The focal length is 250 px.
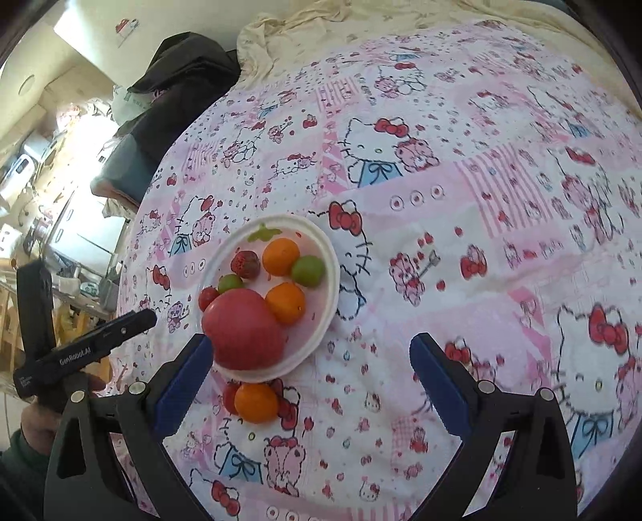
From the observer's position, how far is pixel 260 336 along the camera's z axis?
8.04 inches

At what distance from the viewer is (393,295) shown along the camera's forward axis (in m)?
0.218

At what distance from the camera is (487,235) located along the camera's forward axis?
0.591ft

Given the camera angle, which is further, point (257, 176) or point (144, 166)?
point (144, 166)

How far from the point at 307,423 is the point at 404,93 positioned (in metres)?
0.458

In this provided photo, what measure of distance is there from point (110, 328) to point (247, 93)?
785mm

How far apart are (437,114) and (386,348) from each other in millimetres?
304

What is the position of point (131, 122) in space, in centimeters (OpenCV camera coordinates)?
(-59.0, -47.5, 54.6)

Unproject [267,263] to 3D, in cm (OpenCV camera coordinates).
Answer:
(-4.7, -0.3, 26.5)

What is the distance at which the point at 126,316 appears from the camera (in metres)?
0.174

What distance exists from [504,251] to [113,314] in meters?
1.793

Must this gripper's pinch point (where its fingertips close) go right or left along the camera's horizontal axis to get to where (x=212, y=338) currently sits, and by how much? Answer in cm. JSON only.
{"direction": "left", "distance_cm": 8.9}

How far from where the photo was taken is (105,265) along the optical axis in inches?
75.06

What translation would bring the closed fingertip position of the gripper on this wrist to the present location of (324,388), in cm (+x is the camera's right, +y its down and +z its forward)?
(1.1, 7.6, 7.8)

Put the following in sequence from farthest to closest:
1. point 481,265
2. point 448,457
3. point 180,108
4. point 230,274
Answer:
1. point 180,108
2. point 230,274
3. point 481,265
4. point 448,457

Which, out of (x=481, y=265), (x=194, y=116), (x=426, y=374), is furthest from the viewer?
(x=194, y=116)

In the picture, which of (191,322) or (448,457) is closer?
(448,457)

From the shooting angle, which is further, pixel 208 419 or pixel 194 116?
pixel 194 116

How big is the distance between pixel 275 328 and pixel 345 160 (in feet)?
0.706

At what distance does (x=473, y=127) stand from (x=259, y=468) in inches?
17.71

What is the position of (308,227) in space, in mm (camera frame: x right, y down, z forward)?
(-3, -43, 274)

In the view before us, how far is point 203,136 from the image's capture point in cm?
51.9

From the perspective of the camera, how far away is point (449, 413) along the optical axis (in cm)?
6.5

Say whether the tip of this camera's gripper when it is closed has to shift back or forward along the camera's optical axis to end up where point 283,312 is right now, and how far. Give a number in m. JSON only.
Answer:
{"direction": "forward", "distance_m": 0.102}

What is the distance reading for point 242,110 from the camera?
1.849ft

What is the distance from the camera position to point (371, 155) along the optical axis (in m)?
0.277

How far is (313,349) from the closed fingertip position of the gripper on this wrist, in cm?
9.0
